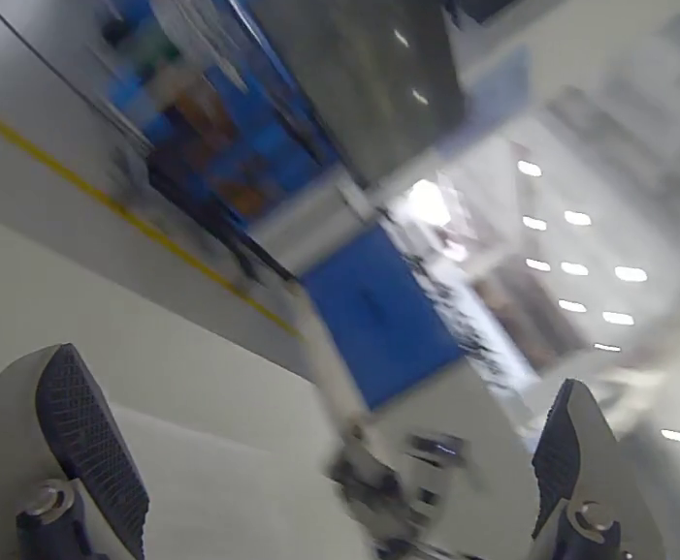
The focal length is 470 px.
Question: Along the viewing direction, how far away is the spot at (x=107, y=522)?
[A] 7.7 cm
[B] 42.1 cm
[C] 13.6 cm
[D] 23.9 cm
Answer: [A] 7.7 cm

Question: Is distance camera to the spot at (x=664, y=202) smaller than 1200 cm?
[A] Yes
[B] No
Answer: [A] Yes

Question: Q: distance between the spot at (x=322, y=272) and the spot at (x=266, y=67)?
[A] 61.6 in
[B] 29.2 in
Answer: [A] 61.6 in

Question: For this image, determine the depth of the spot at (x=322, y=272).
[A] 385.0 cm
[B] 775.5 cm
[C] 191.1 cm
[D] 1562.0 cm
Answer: [A] 385.0 cm

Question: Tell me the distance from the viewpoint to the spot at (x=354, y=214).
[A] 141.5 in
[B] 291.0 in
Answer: [A] 141.5 in

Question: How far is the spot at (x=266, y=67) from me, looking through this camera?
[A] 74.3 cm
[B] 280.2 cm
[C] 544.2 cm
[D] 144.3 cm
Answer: [B] 280.2 cm

